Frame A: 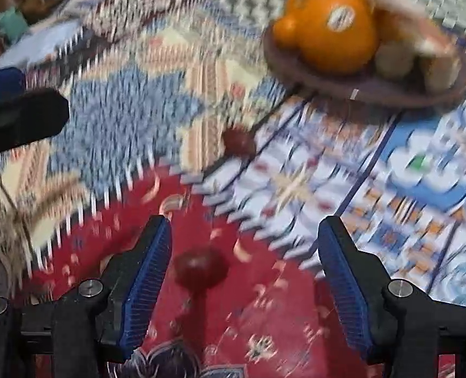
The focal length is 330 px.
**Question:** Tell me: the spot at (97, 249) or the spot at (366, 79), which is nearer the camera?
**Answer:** It's the spot at (97, 249).

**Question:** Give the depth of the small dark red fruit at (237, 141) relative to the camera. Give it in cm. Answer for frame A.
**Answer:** 21.5 cm, roughly.

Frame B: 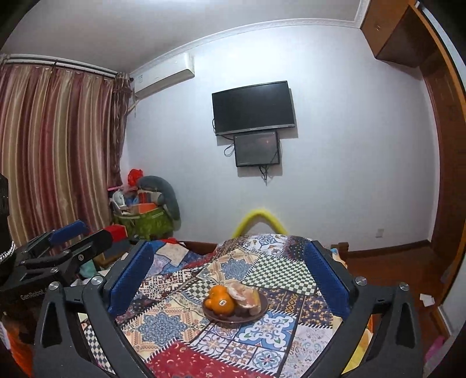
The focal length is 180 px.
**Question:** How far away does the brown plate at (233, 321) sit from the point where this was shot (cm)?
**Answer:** 37.8 cm from the camera.

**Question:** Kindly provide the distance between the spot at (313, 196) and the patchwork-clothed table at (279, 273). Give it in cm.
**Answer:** Estimated: 107.3 cm.

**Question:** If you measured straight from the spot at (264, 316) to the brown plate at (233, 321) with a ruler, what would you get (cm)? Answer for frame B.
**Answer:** Around 8.6 cm.

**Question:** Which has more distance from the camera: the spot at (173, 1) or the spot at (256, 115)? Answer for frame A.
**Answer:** Farther: the spot at (173, 1)

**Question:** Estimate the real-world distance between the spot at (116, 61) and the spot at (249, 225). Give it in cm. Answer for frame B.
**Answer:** I get 256.0 cm.

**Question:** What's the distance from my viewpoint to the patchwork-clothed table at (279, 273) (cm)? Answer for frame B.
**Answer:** The patchwork-clothed table at (279, 273) sits about 61.4 cm away.

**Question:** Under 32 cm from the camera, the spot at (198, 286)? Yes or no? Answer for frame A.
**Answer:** yes

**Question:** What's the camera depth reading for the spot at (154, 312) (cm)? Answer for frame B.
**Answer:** 40.5 cm.

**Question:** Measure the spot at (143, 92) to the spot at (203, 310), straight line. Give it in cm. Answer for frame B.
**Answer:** Around 236.1 cm.

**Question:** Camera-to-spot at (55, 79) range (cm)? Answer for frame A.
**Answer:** Its depth is about 32.8 cm.

